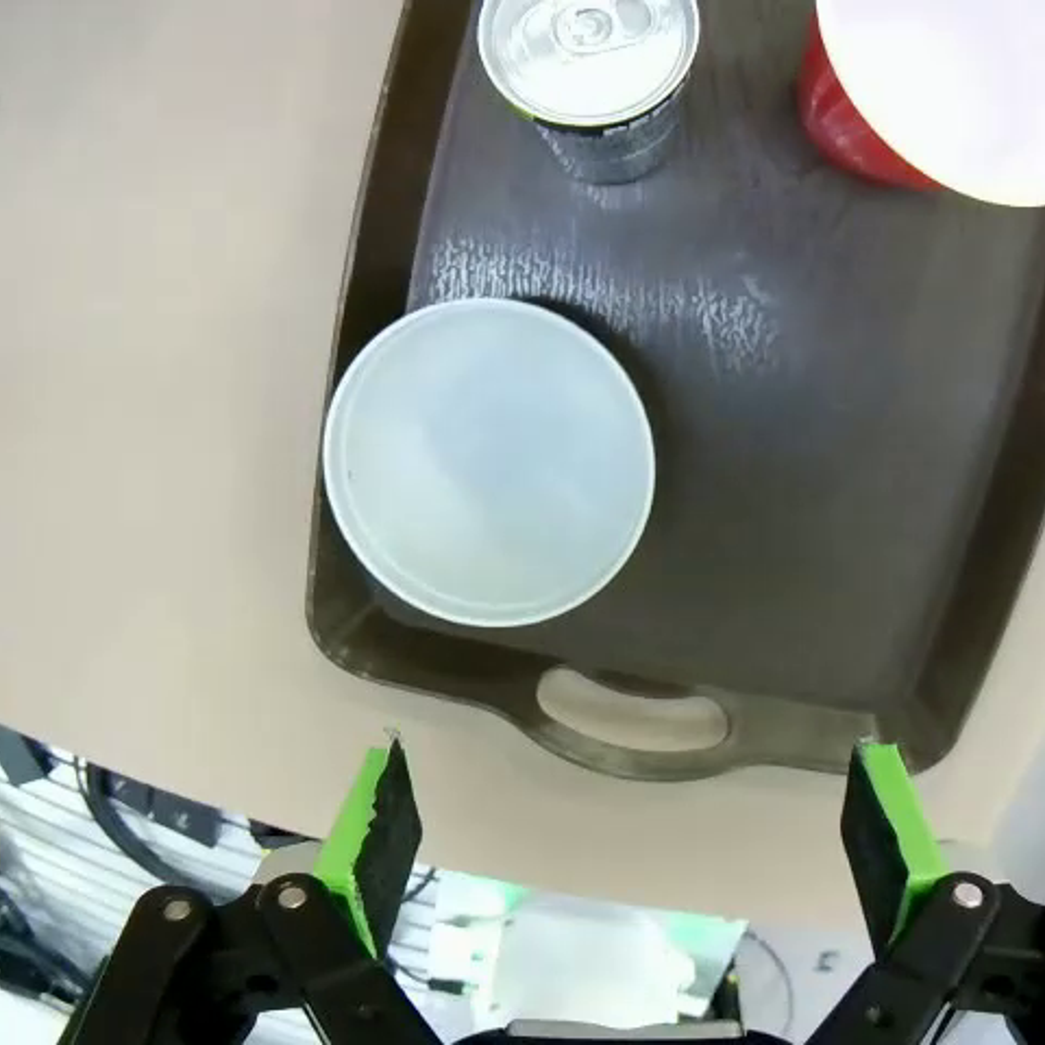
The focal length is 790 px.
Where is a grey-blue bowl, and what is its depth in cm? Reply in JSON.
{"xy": [488, 464], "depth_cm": 31.0}
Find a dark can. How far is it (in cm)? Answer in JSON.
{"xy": [591, 66], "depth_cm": 16.0}
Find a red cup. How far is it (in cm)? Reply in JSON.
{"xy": [969, 90], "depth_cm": 16.6}
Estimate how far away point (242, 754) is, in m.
0.368
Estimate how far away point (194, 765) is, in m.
0.373
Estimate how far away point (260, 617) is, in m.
0.341
